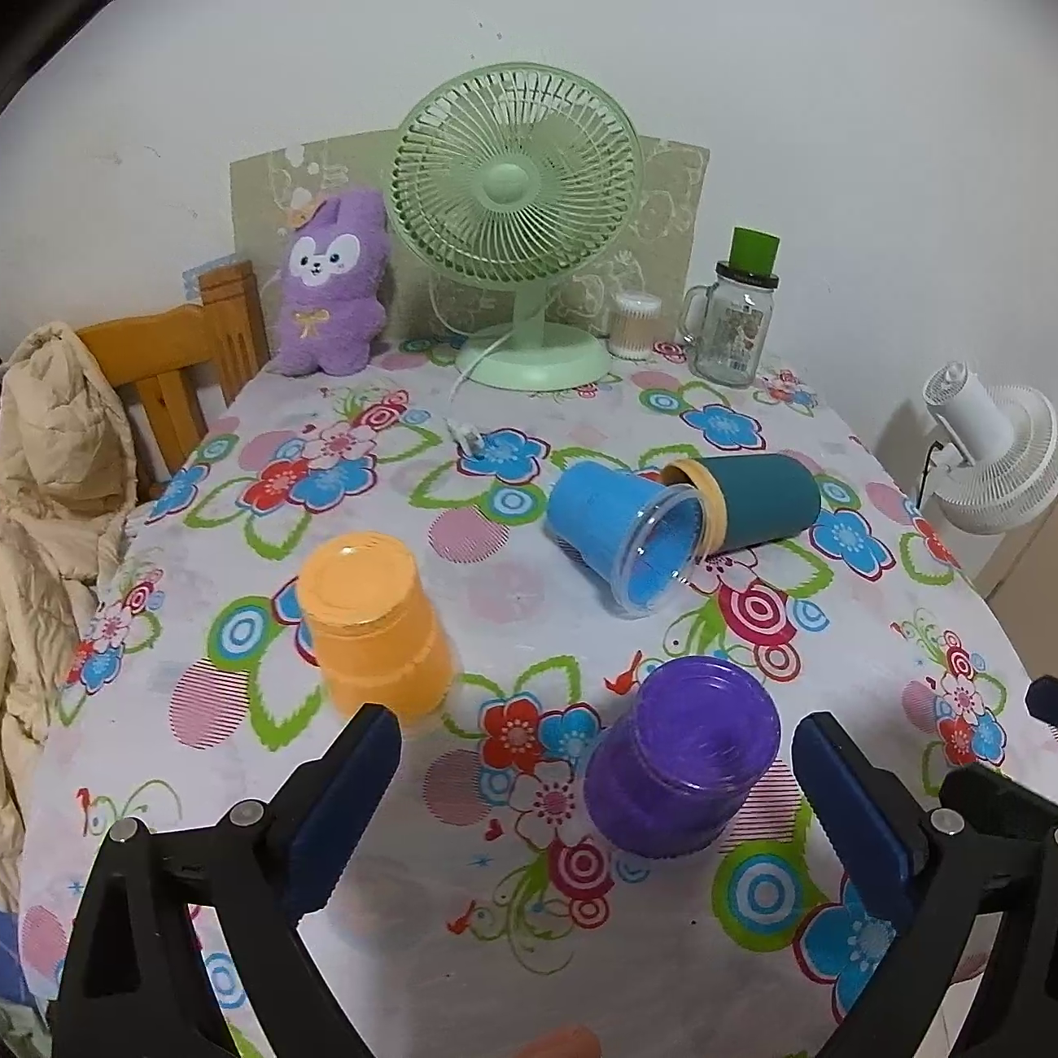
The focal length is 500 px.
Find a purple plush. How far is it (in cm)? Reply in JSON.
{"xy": [331, 313], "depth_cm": 43.6}
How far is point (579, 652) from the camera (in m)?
0.27
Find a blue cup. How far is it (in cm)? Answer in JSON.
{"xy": [634, 531], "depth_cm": 24.9}
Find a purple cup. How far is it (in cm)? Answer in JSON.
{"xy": [675, 769], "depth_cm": 14.6}
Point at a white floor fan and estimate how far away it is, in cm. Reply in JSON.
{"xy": [1004, 475], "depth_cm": 56.3}
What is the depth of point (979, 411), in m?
0.55
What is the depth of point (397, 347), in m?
0.55
